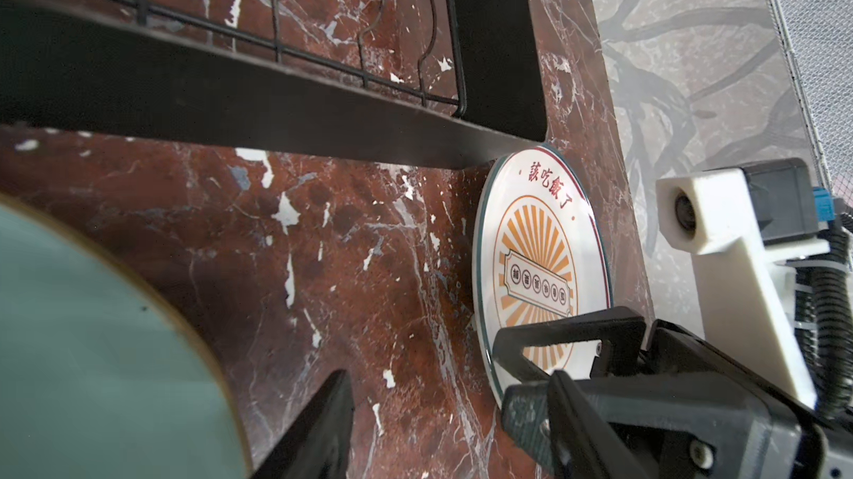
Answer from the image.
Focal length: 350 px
1. Robot, how far forward along the gripper's pointing direction is the sunburst plate at (542, 260) from your fingertips? Use millimeters.
The sunburst plate at (542, 260) is 162 mm ahead.
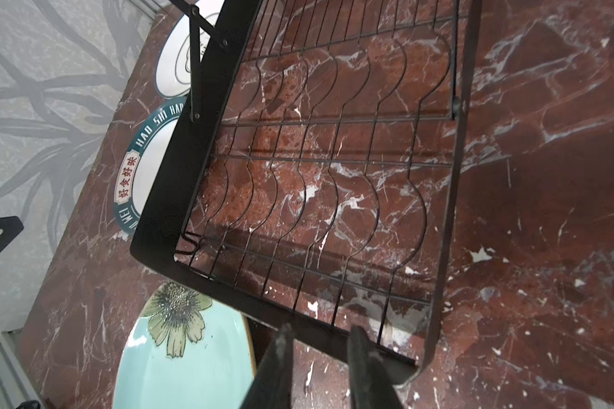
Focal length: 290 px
2. Robot, how far forward along the gripper's pointing direction is the mint flower plate at (184, 372) from your fingertips? Use millimeters.
The mint flower plate at (184, 372) is 112 mm ahead.
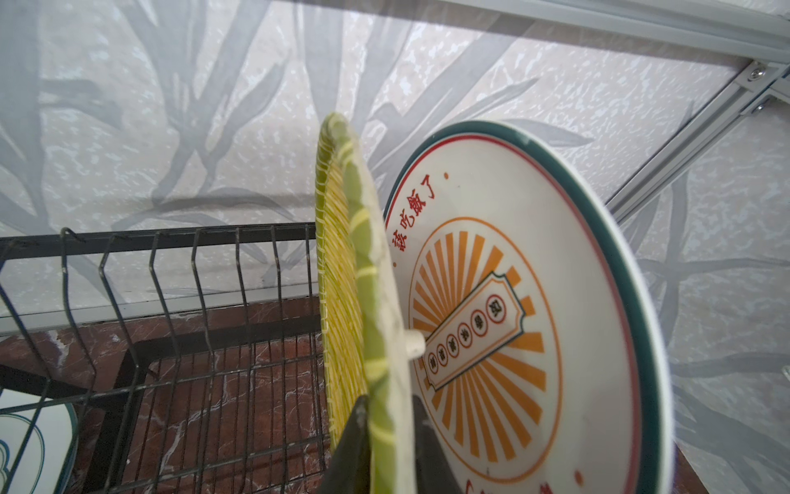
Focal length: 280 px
3. Robot, how far forward along the gripper's pointing direction is the sunburst plate at (513, 342) from your fingertips? Use millimeters.
The sunburst plate at (513, 342) is 19 mm ahead.
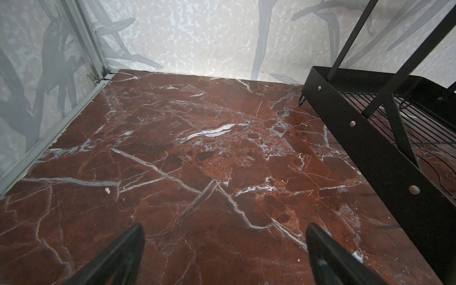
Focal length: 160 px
4. Robot, how far forward along the gripper's pointing direction is the rack at (370, 137) from your fingertips? Use millimeters.
The rack at (370, 137) is 113 mm ahead.
